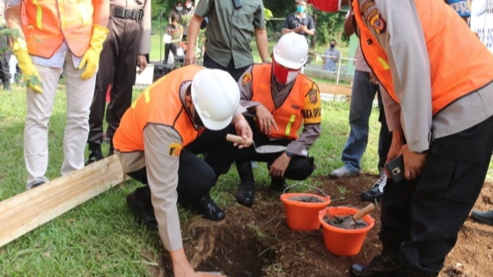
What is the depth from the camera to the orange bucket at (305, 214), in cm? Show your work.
Edges: (280, 200), (330, 200)
Physical size parallel to the image plane ~ 34.7 cm
Size in the image = 330 - 280 = 50 px
Focal length ~ 460 px
Distance = focal length * physical size / size in the image = 460 * 34.7 / 50 = 319.2 cm
